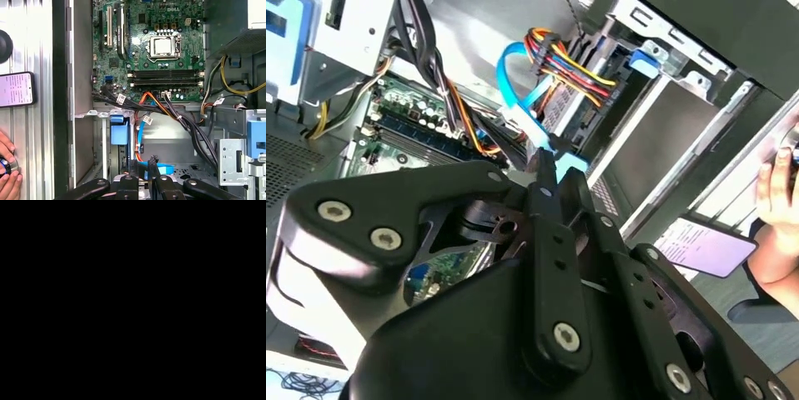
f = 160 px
Input: From the camera, how far is pixel <238, 175>? (in millimetres) Tell me briefly.
Output: Roughly 211 millimetres.
Input: How far does the camera sit from pixel <247, 118>? (in millimetres) Tell me briefly.
Output: 211 millimetres or so.
Input: pixel <209, 157> further from lens than pixel <65, 152>
Output: yes
Input: At what distance from the camera does pixel <186, 147> appear? (in millimetres) Answer in a sentence.
Output: Pixel <186, 147> sits about 375 millimetres away.
